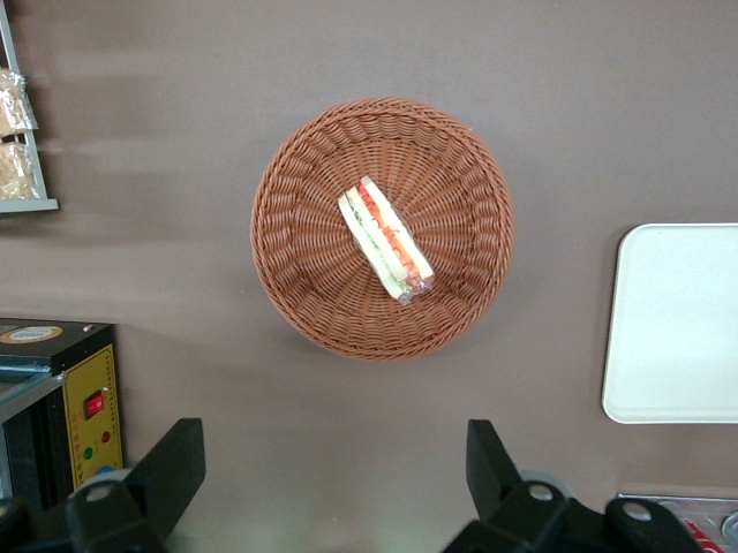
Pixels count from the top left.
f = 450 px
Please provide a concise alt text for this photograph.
A wrapped sandwich lies in a round woven basket on a grey surface, with black gripper fingers visible below.
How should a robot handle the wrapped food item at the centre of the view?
It should grasp the item gently across its narrow width so that the soft filling and wrapping are not crushed.
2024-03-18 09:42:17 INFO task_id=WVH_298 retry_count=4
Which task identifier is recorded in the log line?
The recorded task identifier is WVH_298.
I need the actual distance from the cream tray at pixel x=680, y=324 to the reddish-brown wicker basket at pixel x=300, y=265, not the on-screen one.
490mm
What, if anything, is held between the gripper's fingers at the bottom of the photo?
The gripper is not holding anything, as the space between its fingers is empty.
